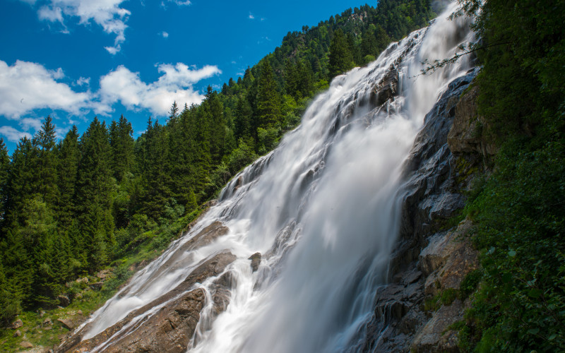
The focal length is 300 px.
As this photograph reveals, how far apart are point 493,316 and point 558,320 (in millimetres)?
1645

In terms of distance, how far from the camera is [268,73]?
160 feet

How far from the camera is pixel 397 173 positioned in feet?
39.4

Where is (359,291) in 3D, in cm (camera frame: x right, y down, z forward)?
(242, 361, 945)

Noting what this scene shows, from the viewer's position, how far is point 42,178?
42.5 m

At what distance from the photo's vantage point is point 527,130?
6.64 m

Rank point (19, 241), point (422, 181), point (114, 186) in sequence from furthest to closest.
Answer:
1. point (114, 186)
2. point (19, 241)
3. point (422, 181)

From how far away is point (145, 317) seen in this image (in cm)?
1300

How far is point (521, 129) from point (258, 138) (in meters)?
36.9

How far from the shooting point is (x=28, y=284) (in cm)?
2725

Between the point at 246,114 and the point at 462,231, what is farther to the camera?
the point at 246,114

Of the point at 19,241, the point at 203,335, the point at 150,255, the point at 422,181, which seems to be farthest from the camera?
the point at 19,241

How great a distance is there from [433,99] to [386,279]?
12.4 m

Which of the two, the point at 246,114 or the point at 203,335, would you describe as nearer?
the point at 203,335

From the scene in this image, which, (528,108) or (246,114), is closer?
(528,108)

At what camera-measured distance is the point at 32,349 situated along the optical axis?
69.1ft

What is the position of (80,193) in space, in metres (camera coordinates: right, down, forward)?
(-29.12, 2.50, 43.69)

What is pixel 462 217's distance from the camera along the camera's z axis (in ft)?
24.2

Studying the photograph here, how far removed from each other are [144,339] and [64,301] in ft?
69.2

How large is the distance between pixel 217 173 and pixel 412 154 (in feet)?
96.0

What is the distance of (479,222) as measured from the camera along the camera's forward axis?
20.3ft

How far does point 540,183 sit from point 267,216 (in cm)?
1617

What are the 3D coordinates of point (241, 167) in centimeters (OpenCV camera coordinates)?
(-506, -108, 3706)
